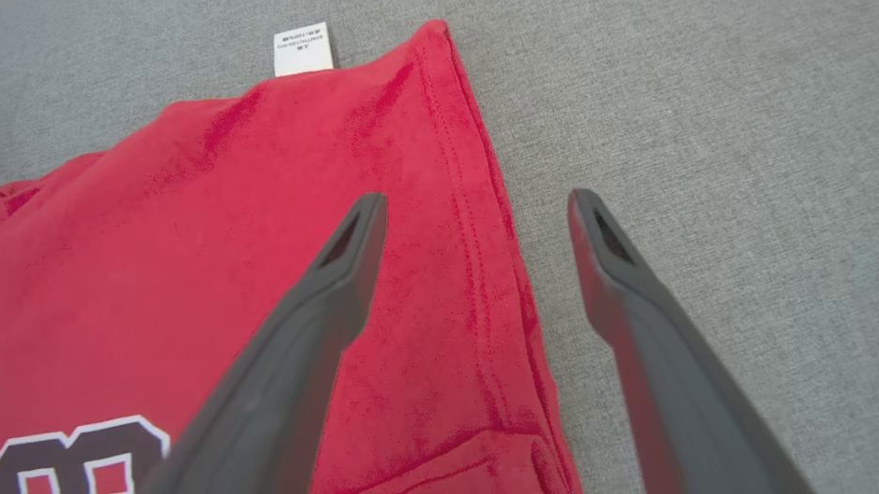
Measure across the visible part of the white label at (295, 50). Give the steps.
Real size ≈ 2.8 cm
Opposite edges: (273, 54), (330, 45)
Size in the image = √((330 − 273)² + (54 − 45)²) = 58 px
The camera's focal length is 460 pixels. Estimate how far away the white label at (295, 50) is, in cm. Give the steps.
Depth = focal length × real size / size in the image = 460 × 2.8 / 58 = 22.2 cm
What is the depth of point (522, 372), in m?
0.15
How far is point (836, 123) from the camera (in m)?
0.19
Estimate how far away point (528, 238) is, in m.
0.18
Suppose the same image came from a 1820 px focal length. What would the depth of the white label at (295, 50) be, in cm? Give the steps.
Depth = focal length × real size / size in the image = 1820 × 2.8 / 58 = 87.9 cm
